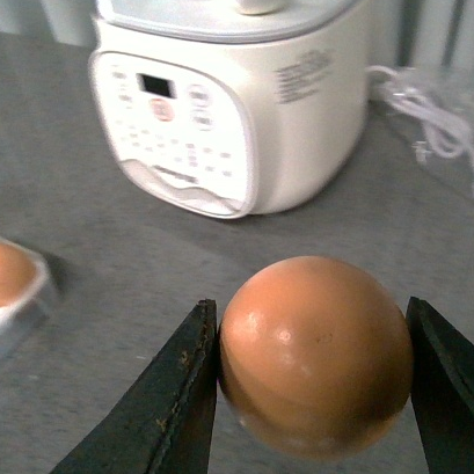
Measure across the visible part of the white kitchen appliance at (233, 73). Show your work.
Actual size: about 22.4 cm
Opposite edges: (90, 73), (365, 73)
Size in pixels = 365 - 90 = 275 px
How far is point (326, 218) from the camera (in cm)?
41.6
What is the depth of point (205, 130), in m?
0.332
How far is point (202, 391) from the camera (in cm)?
8.1
